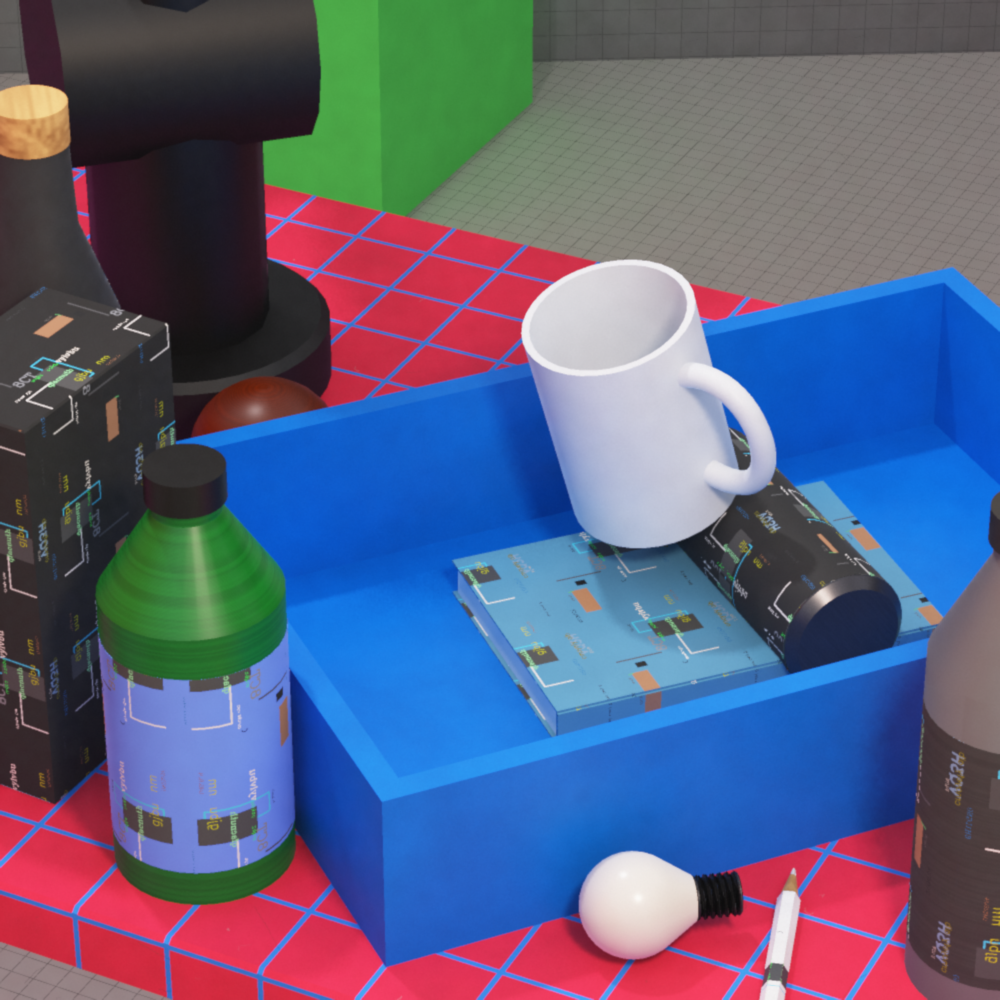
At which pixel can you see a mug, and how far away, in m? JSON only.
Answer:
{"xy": [644, 412], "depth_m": 1.438}

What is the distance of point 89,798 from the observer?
1412 mm

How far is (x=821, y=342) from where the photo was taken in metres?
1.593

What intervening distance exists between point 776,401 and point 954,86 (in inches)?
94.86

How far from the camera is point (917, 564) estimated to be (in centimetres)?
154.5

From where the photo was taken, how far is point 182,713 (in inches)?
51.55

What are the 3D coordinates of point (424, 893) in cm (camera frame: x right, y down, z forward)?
(-2.7, 14.2, 131.5)

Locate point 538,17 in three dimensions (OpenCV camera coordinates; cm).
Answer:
(4.2, -52.4, 397.0)

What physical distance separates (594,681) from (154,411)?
0.206 metres

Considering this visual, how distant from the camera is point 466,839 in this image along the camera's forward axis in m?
1.311

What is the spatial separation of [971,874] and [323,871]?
25.3 cm

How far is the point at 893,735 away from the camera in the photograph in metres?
1.373

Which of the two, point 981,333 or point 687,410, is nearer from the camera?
point 687,410

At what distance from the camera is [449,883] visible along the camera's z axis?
4.323 ft

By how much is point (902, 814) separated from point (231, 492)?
1.018 feet

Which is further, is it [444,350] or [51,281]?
[444,350]

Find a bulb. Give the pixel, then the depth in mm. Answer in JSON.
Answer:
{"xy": [650, 903], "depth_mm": 1306}

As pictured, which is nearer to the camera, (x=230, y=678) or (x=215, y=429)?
(x=230, y=678)

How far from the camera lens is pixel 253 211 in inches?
63.71
